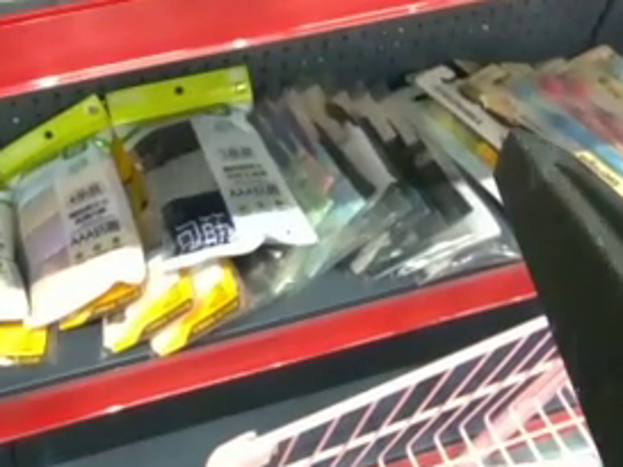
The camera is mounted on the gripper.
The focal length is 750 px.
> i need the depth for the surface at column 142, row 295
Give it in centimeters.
Approximately 65.1cm
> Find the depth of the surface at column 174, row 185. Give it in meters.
Approximately 0.668m
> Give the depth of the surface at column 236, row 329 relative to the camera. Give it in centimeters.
Approximately 67.4cm
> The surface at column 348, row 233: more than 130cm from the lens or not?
Nope
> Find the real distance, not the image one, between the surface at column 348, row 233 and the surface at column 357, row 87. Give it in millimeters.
Approximately 198mm
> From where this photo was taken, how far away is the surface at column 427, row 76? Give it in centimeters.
Approximately 87.1cm
